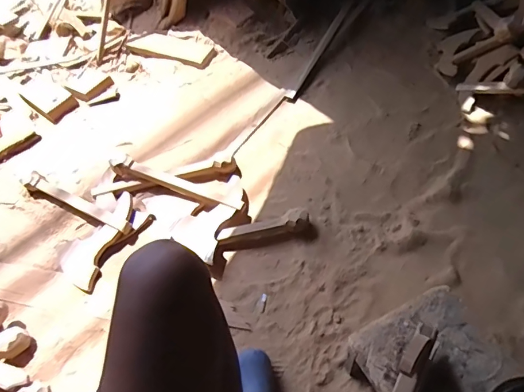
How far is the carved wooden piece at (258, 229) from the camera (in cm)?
97.3
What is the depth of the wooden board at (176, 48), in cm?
139.2
